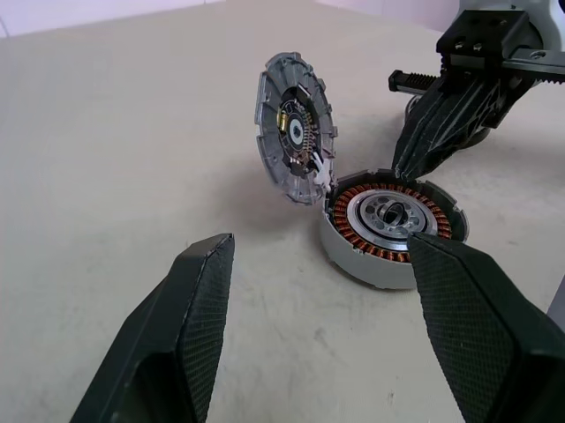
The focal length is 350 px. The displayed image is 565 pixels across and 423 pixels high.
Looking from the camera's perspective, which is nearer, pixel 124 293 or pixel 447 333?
pixel 447 333

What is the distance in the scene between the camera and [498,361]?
0.200ft

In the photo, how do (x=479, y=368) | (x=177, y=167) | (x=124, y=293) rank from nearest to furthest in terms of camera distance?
(x=479, y=368), (x=124, y=293), (x=177, y=167)

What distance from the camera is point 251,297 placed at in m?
0.177

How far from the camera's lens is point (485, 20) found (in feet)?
0.604

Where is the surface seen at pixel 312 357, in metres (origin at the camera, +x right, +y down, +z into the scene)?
(0.013, 0.065, 0.155)

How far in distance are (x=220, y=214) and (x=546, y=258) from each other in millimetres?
198

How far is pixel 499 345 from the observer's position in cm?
6.1

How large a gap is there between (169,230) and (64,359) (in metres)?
0.084

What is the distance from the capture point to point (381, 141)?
290mm

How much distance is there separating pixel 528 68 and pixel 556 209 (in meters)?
0.117

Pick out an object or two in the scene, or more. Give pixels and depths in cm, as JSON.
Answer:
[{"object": "lid", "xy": [294, 129], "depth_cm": 16.9}, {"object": "motor housing", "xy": [391, 228], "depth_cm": 18.0}]

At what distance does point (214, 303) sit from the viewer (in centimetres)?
8.0

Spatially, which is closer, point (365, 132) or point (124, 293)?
point (124, 293)

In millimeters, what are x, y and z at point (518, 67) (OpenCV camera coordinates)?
(120, -75, 172)

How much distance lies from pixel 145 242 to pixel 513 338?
0.610 feet

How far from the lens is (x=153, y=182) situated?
24.0cm

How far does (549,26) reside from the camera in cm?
17.7
